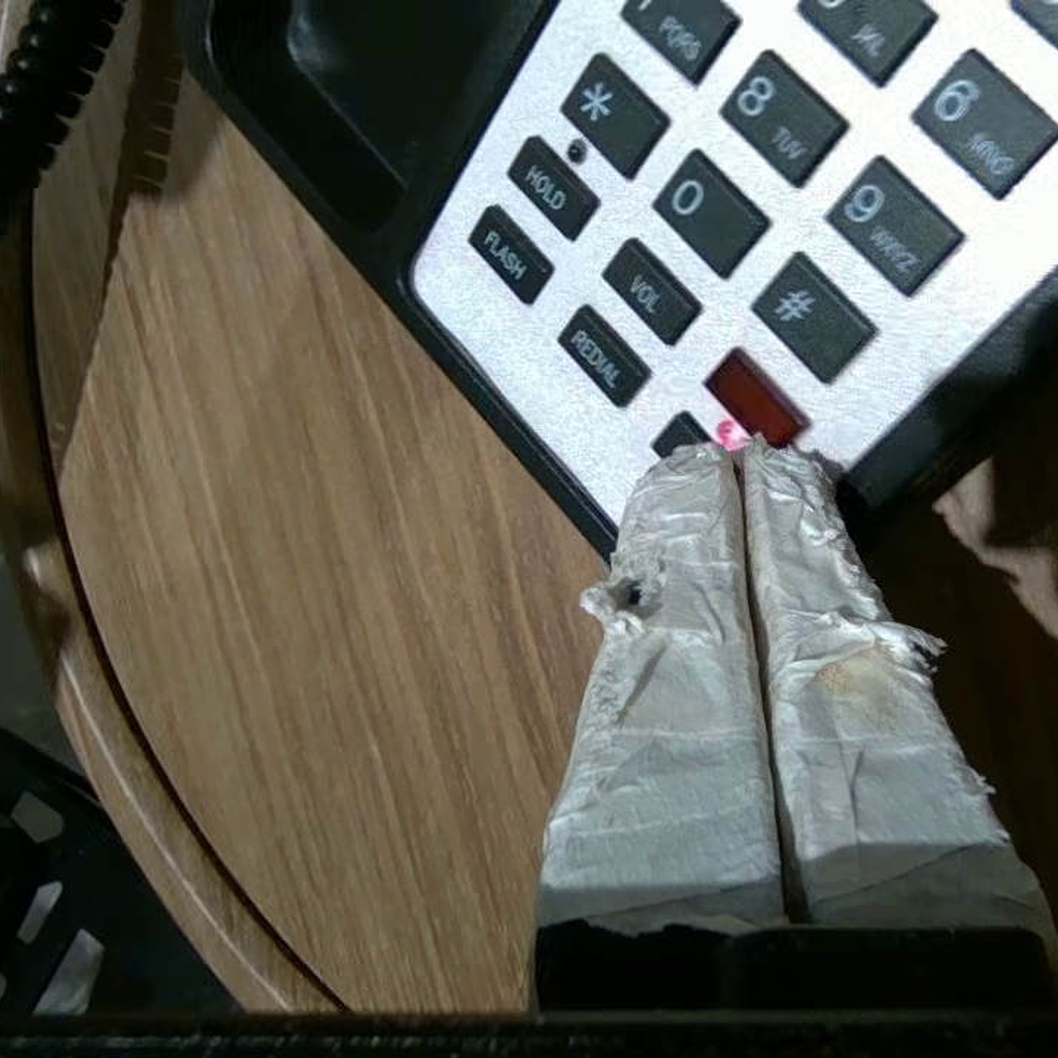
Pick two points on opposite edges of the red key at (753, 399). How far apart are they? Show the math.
Actual span ≈ 1.5 cm
Edge pixels: (719, 365), (794, 440)
Apparent span = √((794 − 719)² + (440 − 365)²) = 106 px
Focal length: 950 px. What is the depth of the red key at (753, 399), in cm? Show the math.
Depth = focal length × actual span ÷ apparent span = 950 × 1.5 ÷ 106 = 13.4 cm
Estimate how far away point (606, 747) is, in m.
0.076
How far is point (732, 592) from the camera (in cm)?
9.1
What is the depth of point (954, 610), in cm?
15.6
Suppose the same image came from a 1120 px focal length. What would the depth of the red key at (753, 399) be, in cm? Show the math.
Depth = focal length × actual span ÷ apparent span = 1120 × 1.5 ÷ 106 = 15.8 cm
